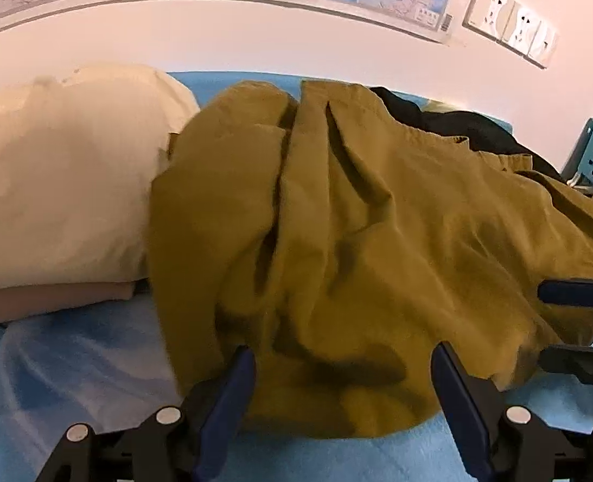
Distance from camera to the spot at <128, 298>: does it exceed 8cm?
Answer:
Yep
